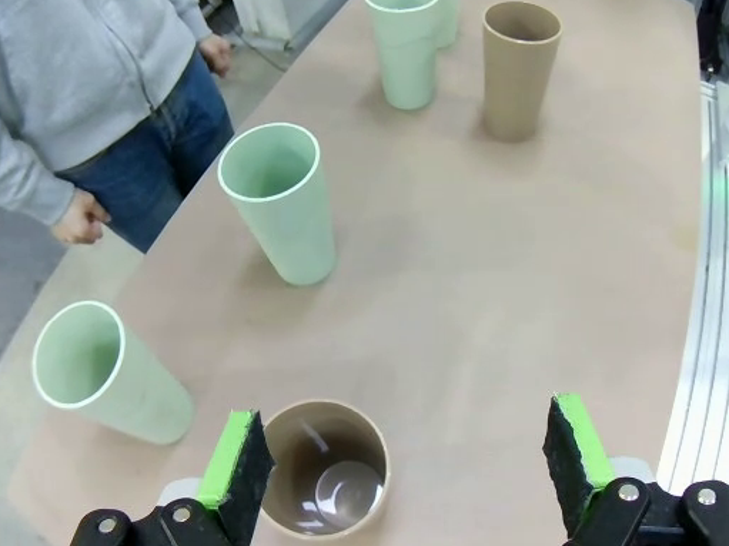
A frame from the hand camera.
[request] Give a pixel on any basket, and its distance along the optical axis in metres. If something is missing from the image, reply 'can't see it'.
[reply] can't see it
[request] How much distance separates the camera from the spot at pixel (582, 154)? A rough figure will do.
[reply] approx. 0.59 meters
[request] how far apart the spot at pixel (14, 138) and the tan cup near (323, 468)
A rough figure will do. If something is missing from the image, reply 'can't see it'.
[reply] approx. 0.59 meters
